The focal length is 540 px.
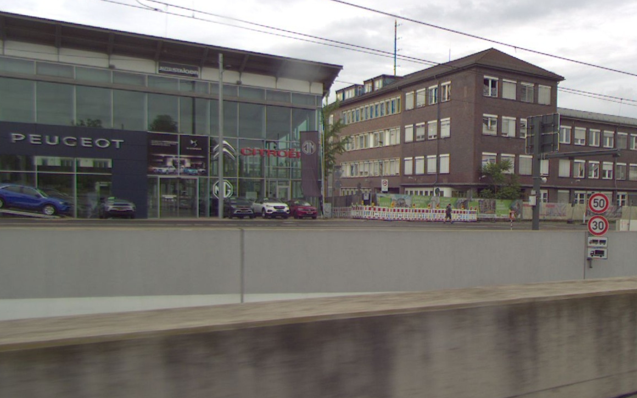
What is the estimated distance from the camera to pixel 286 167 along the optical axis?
45.7m

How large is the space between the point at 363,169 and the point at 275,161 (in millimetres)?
33209

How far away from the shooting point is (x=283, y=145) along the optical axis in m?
45.3

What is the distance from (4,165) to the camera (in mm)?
37582

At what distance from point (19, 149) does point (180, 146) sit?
32.5 ft

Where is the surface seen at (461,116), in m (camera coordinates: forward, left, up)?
(55.82, -15.11, 8.36)

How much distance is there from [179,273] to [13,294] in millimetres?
2648

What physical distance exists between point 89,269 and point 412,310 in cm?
705

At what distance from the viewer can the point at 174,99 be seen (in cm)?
4596

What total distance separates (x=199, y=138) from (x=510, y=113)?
32.8 meters

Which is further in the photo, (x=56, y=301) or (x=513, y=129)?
(x=513, y=129)

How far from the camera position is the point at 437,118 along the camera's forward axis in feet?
196

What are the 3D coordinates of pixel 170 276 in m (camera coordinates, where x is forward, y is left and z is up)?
(10.85, 2.80, -1.45)

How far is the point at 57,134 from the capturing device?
38660 mm

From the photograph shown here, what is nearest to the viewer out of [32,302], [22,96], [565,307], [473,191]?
[32,302]

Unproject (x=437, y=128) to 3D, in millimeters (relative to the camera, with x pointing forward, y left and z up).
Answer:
(59676, -13487, 7603)

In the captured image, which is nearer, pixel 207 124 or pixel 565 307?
pixel 565 307

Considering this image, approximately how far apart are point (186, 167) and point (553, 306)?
32.4 metres

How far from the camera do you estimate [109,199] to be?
3543cm

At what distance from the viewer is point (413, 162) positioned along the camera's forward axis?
64.1 m

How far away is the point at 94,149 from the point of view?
39.6 meters

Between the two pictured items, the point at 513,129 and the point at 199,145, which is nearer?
the point at 199,145

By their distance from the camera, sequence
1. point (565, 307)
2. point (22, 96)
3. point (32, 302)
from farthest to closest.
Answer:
point (22, 96)
point (565, 307)
point (32, 302)
